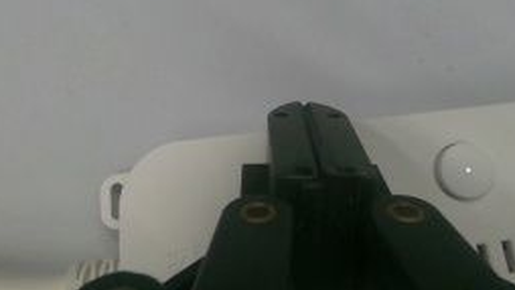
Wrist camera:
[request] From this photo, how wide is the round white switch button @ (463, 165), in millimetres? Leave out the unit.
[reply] 15
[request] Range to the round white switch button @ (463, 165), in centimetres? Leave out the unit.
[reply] 11.9
